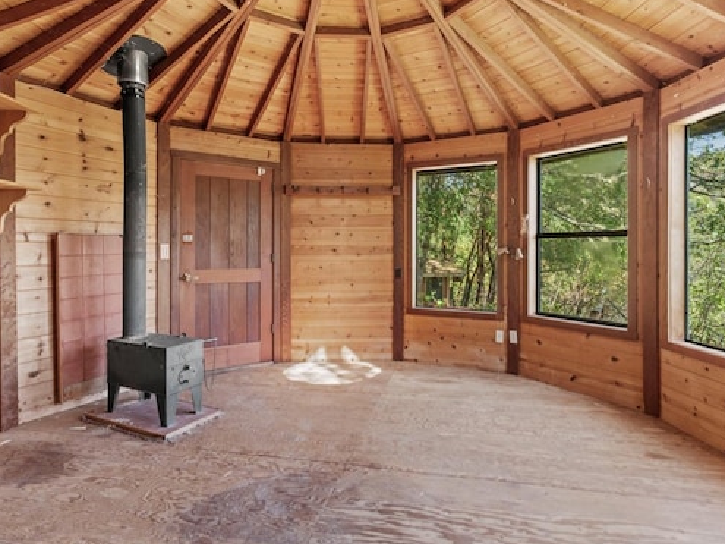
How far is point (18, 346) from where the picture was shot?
312 centimetres

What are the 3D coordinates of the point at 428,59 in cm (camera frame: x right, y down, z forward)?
(55, -177, 378)

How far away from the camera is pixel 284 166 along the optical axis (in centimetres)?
473

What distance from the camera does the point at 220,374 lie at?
14.2ft

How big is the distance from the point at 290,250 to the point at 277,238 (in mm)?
188

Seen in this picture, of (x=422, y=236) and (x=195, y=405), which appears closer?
(x=195, y=405)

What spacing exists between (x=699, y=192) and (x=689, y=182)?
0.33 feet

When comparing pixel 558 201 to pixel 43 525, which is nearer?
pixel 43 525

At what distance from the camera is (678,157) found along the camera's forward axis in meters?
3.10

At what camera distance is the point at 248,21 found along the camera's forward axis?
3230 mm

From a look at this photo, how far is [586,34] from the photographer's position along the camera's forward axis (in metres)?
2.95

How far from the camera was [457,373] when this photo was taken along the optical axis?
442 cm

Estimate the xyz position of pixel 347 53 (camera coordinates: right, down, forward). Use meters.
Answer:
(-0.12, -1.82, 3.79)

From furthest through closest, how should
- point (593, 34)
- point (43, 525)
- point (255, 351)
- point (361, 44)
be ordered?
1. point (255, 351)
2. point (361, 44)
3. point (593, 34)
4. point (43, 525)

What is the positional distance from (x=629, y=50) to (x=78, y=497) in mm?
4193

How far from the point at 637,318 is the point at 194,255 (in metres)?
3.75

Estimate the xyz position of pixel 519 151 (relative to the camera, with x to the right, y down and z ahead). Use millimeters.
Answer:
(1462, -1122, 4231)

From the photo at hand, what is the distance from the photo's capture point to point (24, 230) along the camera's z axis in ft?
10.3

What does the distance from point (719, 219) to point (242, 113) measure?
3.91m

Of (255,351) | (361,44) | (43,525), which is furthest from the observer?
(255,351)

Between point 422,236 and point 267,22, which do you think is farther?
point 422,236

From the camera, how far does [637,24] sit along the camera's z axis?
276cm

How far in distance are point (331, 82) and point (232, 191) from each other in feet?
4.60
